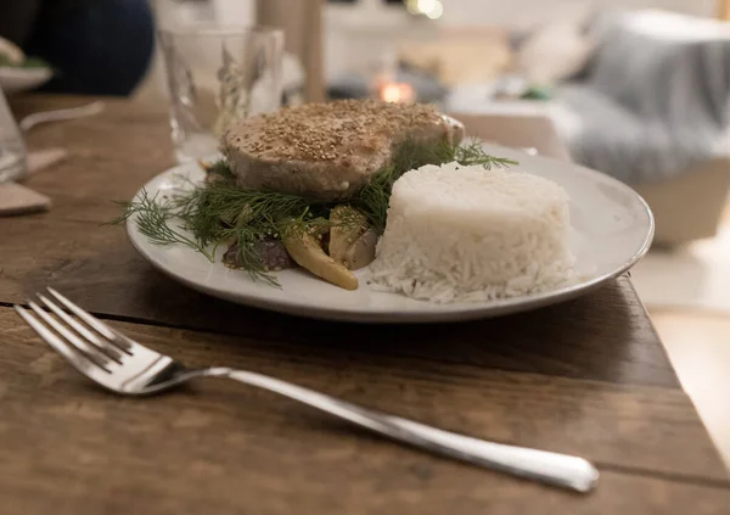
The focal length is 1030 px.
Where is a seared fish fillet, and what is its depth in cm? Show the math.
Pixel: (329, 144)
Opposite edges: (229, 161), (460, 124)
Size in the image = sqrt((460 - 229)^2 + (161 - 124)^2) = 234 px
Physical size: about 11.5 cm
Depth = focal length * physical size / size in the image = 1030 * 11.5 / 234 = 50.6 cm
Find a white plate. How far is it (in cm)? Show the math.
Pixel: (309, 295)
Opposite edges: (156, 266), (652, 233)
Size in the image = sqrt((652 - 156)^2 + (266 - 233)^2) = 497 px
Physical size: about 22.0 cm
Depth = focal length * physical size / size in the image = 1030 * 22.0 / 497 = 45.6 cm
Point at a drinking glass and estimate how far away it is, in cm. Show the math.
Pixel: (218, 80)
Opposite edges: (173, 147), (258, 27)
Size in the image = sqrt((258 - 173)^2 + (147 - 27)^2) = 147 px
Physical size: about 9.7 cm
Depth = focal length * physical size / size in the image = 1030 * 9.7 / 147 = 68.0 cm
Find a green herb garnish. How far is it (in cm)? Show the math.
Pixel: (271, 207)
Opposite edges: (111, 222), (509, 160)
Size in the image = sqrt((509 - 111)^2 + (222 - 160)^2) = 403 px
Physical size: about 19.5 cm
Depth = focal length * physical size / size in the image = 1030 * 19.5 / 403 = 49.8 cm
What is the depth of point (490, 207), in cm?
43.3
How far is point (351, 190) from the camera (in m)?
0.50
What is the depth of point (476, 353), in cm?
42.3
